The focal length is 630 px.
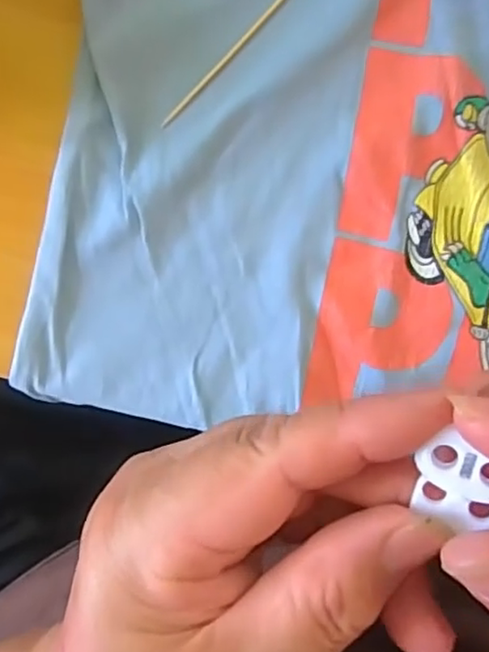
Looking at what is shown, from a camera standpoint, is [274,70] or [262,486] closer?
[262,486]

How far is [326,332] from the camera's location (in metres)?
0.21

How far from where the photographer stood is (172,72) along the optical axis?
0.659 ft

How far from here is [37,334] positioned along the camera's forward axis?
0.21m

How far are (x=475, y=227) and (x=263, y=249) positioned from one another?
7.0cm

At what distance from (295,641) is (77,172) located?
0.15 m

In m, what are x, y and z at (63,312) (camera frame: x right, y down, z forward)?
(-0.060, -0.005, 0.209)

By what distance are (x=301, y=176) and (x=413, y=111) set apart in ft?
0.14

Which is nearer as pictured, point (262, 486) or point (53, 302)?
point (262, 486)

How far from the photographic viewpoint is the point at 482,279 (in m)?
0.20

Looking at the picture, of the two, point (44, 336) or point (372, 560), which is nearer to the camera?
point (372, 560)

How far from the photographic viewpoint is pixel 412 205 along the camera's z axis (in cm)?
20.2

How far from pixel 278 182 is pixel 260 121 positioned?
0.067 feet

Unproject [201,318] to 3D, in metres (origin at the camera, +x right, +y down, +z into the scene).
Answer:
(-0.014, -0.003, 0.210)

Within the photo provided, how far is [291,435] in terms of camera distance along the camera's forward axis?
133 mm

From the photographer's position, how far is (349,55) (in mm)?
197

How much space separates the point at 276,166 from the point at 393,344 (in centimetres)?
7.0

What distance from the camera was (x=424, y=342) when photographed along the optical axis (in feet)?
0.68

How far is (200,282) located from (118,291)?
0.03 meters

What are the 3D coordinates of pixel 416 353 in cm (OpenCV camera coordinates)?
(5.7, 0.9, 20.9)

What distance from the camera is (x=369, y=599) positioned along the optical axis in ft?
0.45
